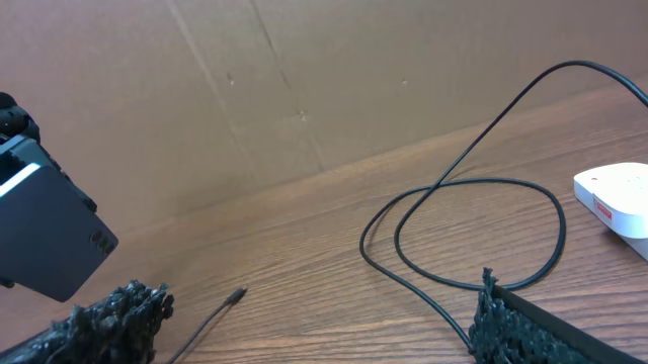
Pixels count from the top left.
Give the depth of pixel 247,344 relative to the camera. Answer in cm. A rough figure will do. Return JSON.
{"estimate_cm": 34}
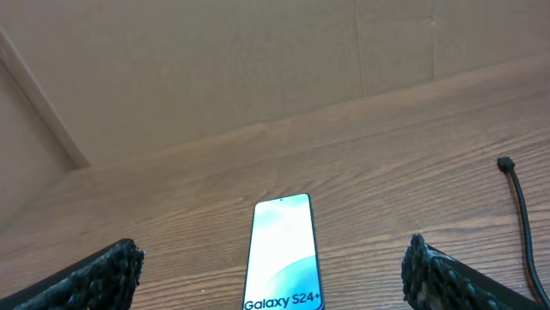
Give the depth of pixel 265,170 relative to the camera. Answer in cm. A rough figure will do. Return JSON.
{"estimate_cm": 46}
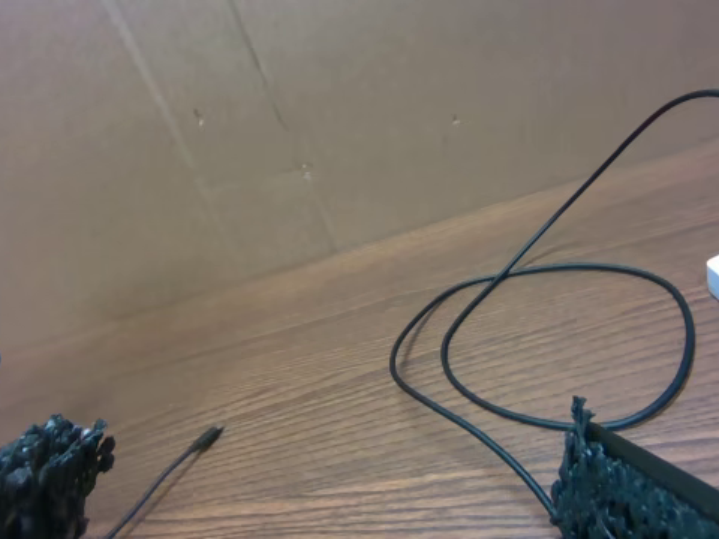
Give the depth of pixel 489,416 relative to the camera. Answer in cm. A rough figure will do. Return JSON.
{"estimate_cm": 33}
